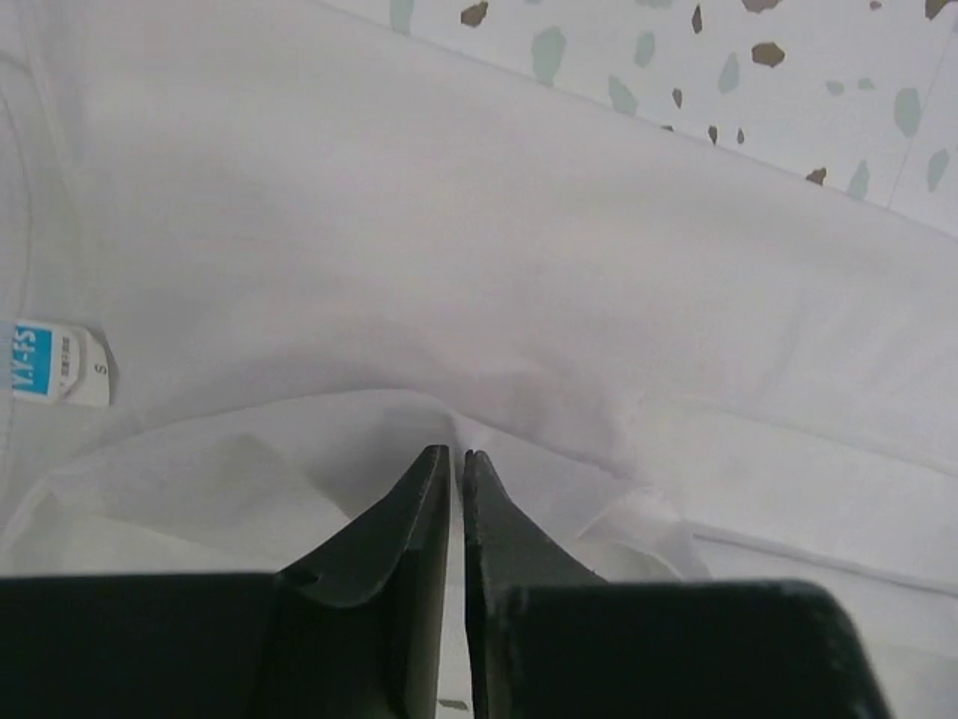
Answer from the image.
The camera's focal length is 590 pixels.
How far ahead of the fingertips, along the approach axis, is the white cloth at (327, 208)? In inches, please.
3.2 in
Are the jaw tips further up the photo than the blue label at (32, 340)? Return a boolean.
false
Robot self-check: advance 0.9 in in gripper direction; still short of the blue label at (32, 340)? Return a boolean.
true
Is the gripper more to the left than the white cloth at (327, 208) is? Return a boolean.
false
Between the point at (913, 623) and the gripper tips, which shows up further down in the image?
the point at (913, 623)
